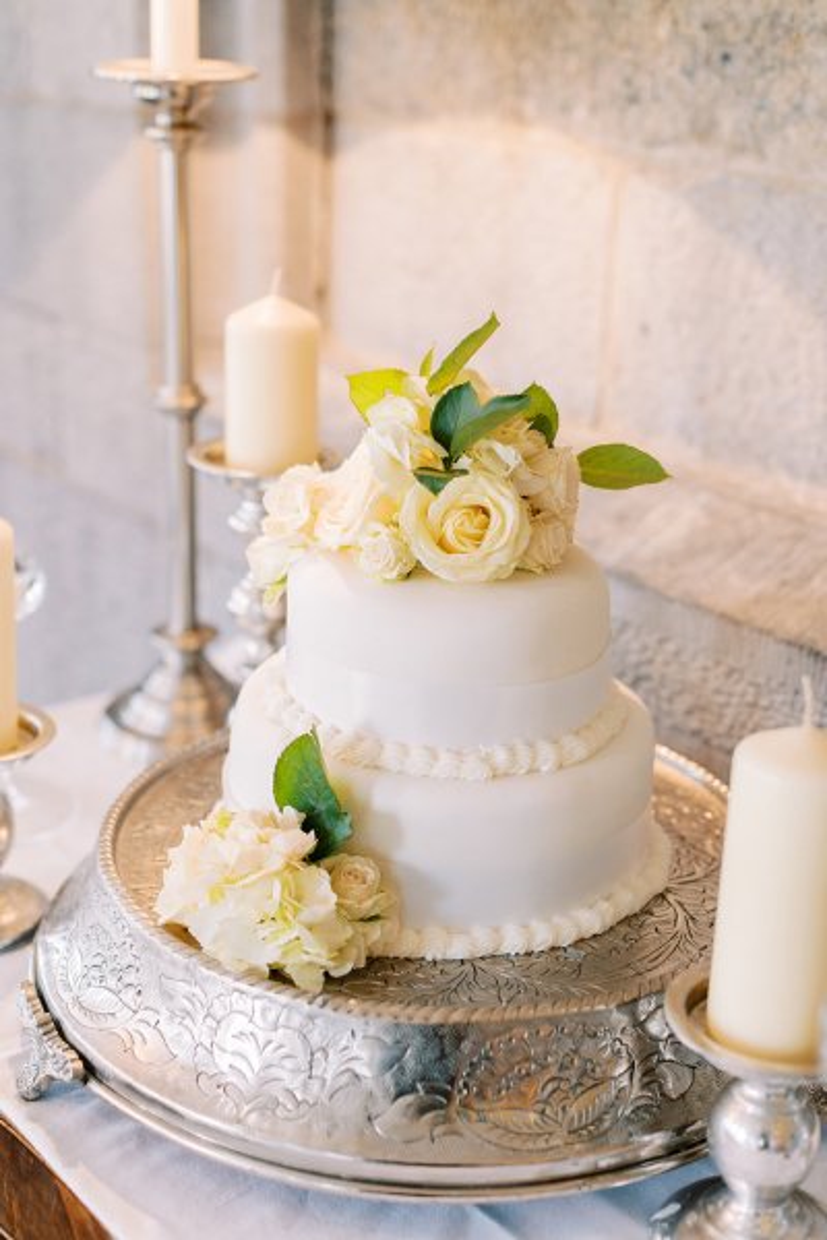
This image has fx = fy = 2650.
* **the short white candle at column 271, row 387 - width:** 5 cm.
* **the white wedding cake at column 431, row 701 width:** 19 cm.
* **length (the short white candle at column 271, row 387):** 11 cm.
* **length of the silver cake stand:** 33 cm.
* **the floral arrangement on cake at column 443, row 480 measured length:** 19 cm.
* **the tall silver candleholder at column 182, row 643 depth from viewpoint:** 178 cm.
* **further back: the white wedding cake at column 431, row 701 or the short white candle at column 271, row 387:** The short white candle.
